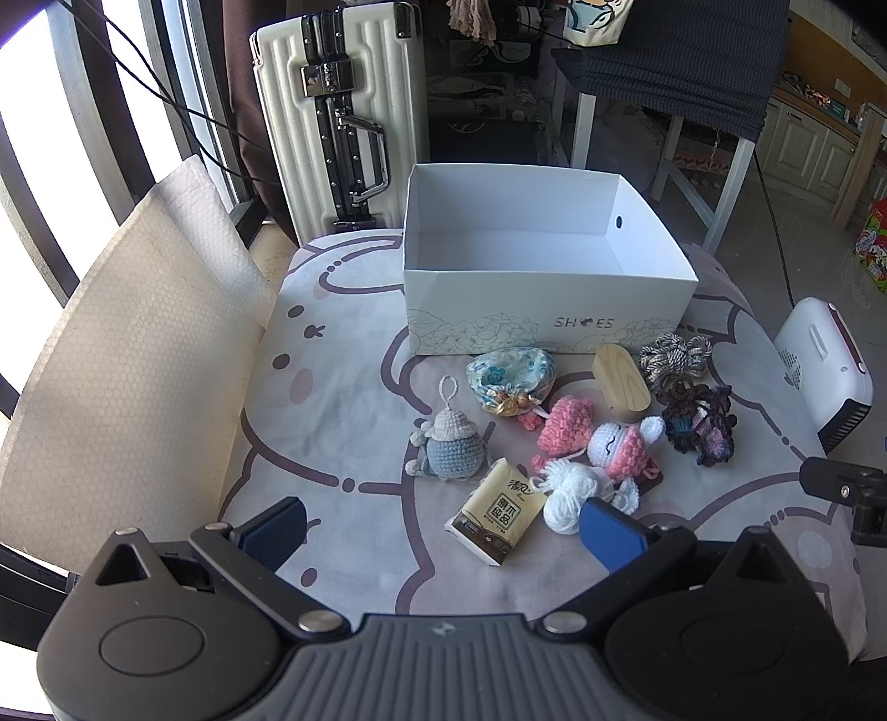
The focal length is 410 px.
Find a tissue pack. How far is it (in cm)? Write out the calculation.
Position in the image: (496, 513)
Opposite edges: (470, 549), (525, 476)
Size in the image = sqrt((525 - 470)^2 + (549 - 476)^2) = 91 px
Real size ≈ 7.4 cm
Distance = focal length * real size / size in the image = 410 * 7.4 / 91 = 33.3 cm
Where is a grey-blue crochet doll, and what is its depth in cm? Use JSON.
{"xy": [449, 444], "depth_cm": 33.9}
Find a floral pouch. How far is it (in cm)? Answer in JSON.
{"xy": [510, 377], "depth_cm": 39.7}
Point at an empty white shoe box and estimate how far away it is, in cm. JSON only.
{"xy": [546, 328], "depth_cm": 41.1}
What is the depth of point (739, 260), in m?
0.86
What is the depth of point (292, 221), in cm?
61.7
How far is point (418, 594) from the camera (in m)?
0.31
